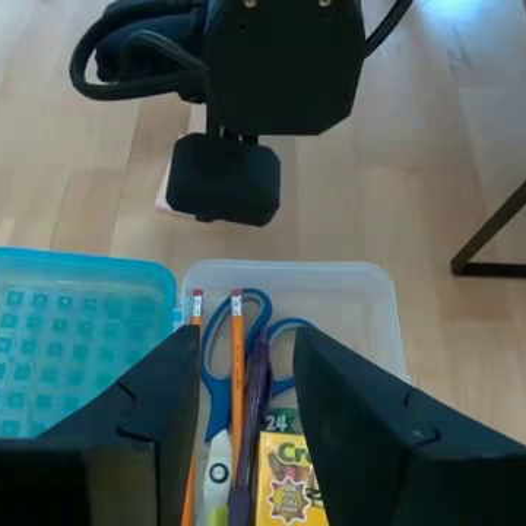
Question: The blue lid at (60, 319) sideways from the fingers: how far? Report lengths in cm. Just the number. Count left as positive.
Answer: 10.9

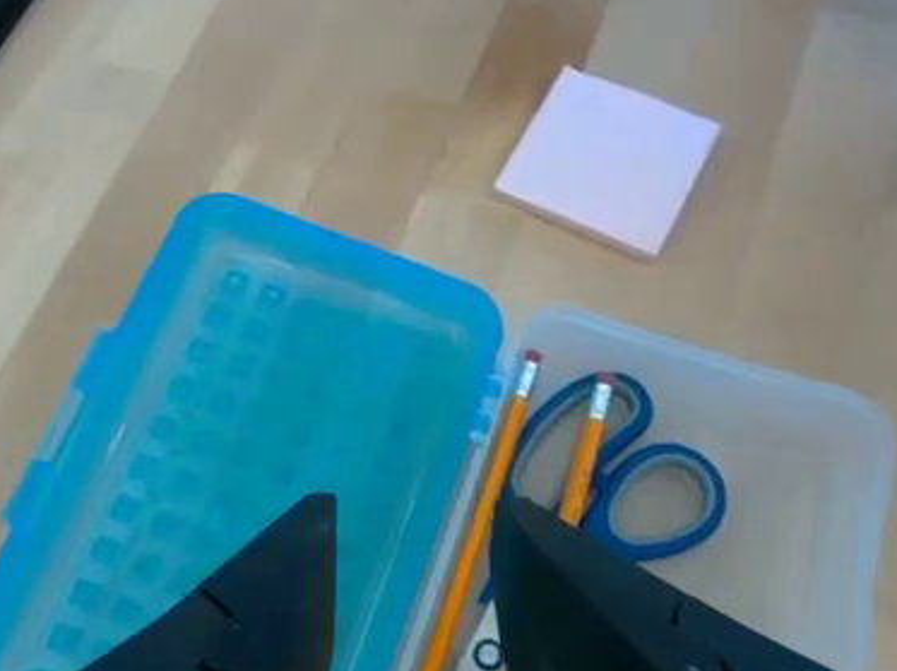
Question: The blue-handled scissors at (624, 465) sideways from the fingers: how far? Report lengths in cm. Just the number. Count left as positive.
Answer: -9.4

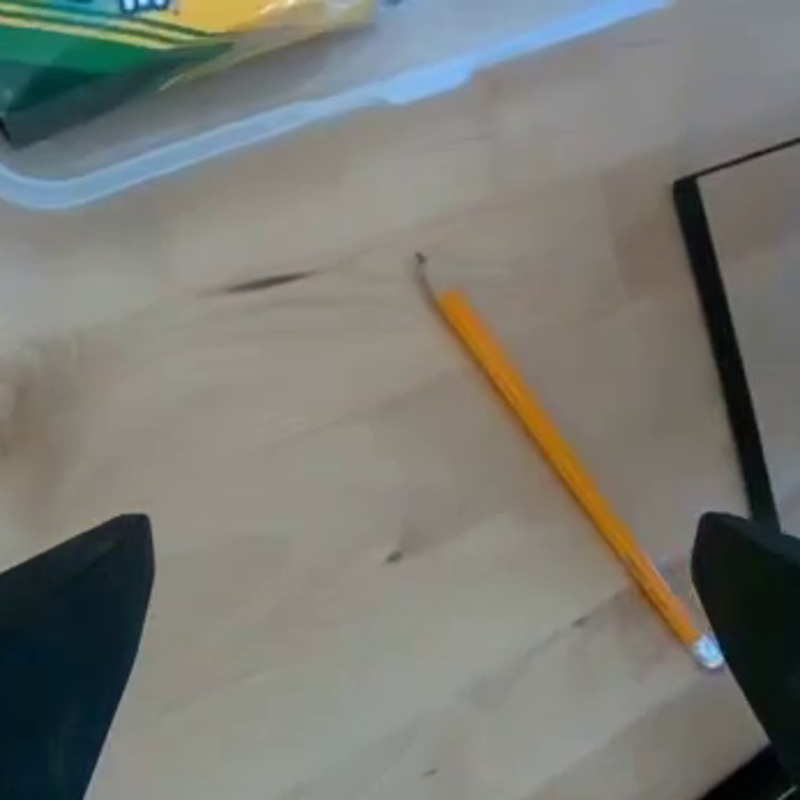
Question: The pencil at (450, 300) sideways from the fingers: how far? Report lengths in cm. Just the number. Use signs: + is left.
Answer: -2.1

